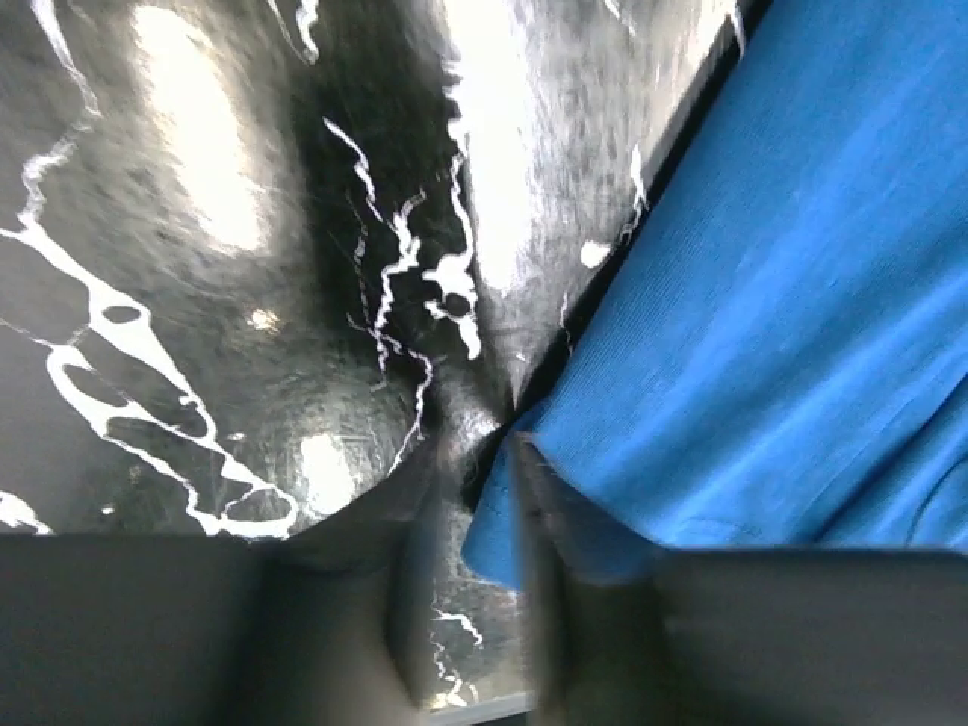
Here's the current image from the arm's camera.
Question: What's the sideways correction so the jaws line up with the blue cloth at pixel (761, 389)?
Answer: 75 mm right.

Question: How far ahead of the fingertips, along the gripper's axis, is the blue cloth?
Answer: Roughly 15 mm.

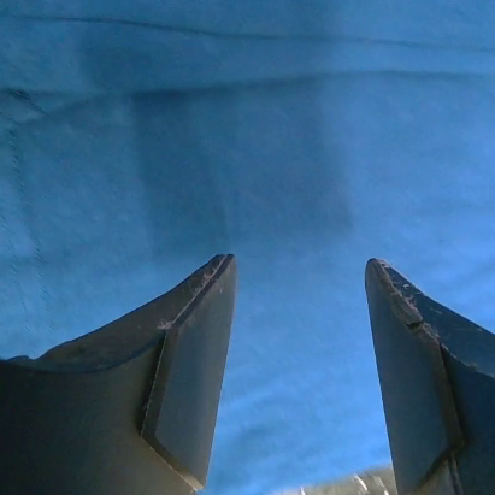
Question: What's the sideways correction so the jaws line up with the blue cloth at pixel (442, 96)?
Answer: 46 mm right.

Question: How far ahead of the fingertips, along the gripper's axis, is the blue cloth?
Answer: Roughly 46 mm.

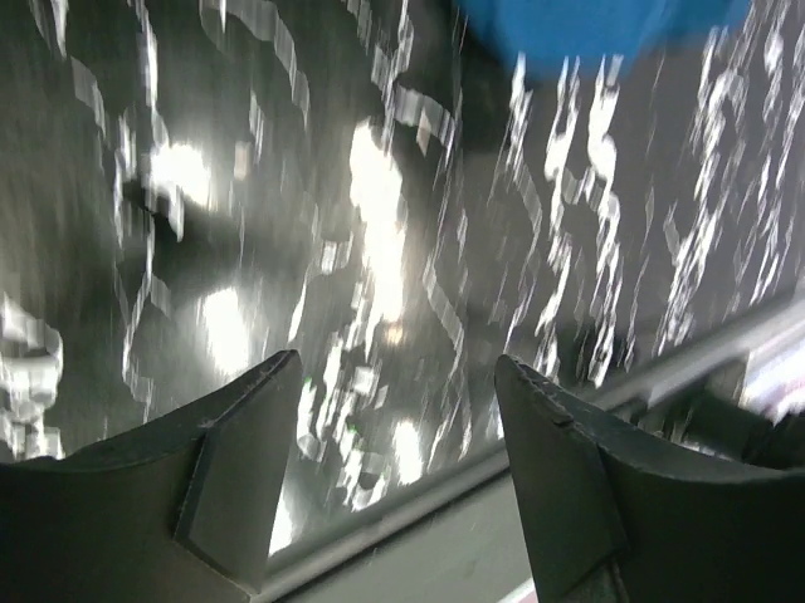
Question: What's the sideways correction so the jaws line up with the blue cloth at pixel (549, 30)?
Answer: 74 mm right.

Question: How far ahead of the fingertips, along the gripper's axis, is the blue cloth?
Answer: Roughly 184 mm.

